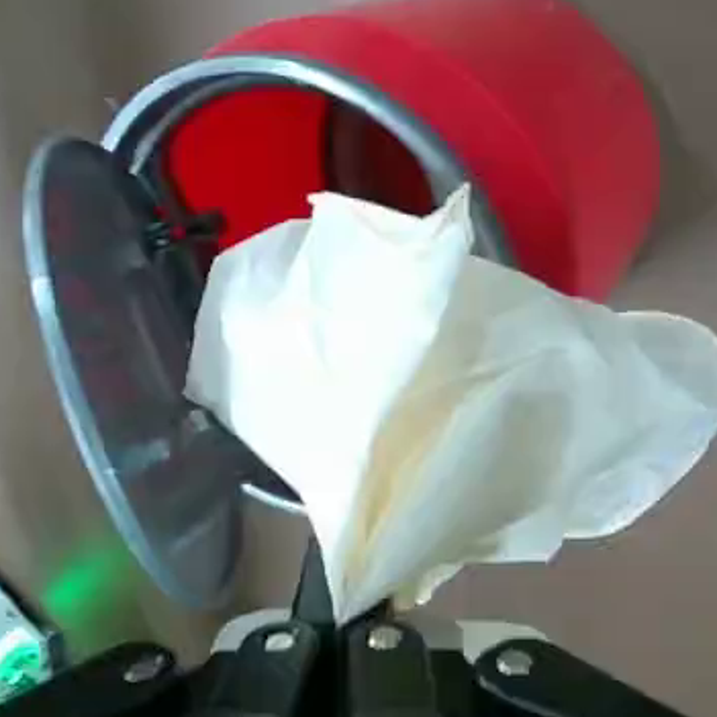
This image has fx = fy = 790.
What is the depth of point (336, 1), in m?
0.43
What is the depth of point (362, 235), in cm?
14.8
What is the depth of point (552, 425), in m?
0.14
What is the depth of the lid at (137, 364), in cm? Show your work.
Actual span: about 13.7 cm
Edges: (73, 140), (206, 604)
Span in the image = sqrt((206 - 73)^2 + (604 - 140)^2) = 483 px
Depth = focal length * actual span / span in the image = 790 * 13.7 / 483 = 22.4 cm
